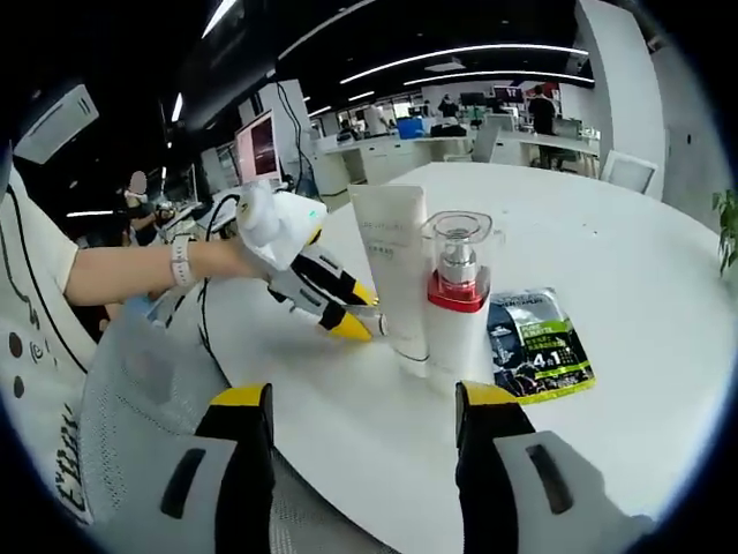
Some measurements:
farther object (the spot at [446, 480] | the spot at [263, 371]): The spot at [263, 371].
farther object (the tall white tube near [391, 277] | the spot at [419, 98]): The spot at [419, 98].
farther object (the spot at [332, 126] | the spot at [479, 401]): The spot at [332, 126].
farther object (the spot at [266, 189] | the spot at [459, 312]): The spot at [266, 189].
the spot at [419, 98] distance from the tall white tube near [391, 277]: 236.0 inches.
